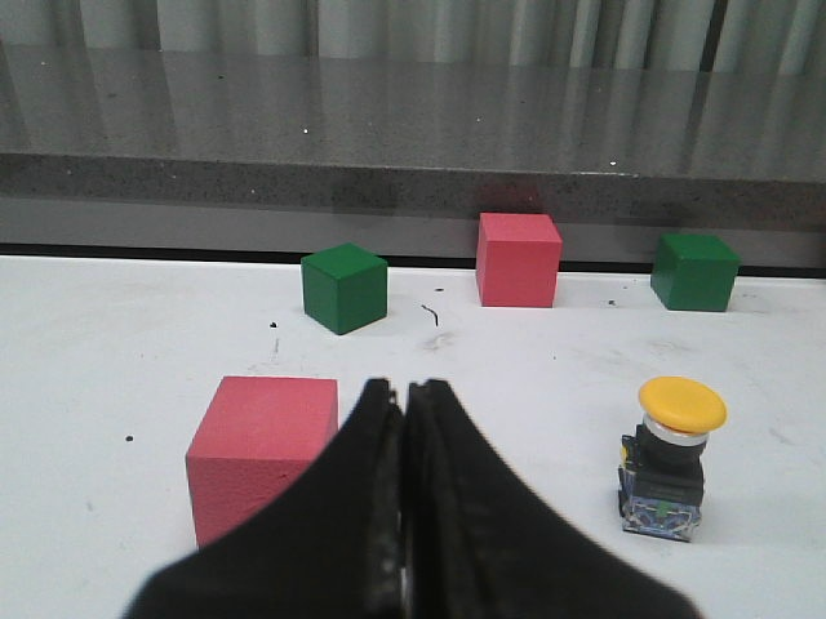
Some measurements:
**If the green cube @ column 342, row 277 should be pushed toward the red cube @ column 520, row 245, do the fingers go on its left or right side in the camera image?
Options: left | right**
left

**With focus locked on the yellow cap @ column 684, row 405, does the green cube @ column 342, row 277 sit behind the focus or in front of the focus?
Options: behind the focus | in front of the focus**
behind the focus

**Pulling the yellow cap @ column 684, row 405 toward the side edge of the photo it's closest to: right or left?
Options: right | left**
right

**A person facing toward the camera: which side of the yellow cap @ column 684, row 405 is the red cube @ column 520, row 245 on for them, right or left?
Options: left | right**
right

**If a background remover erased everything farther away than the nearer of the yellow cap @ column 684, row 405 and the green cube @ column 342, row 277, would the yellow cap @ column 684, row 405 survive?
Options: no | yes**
yes

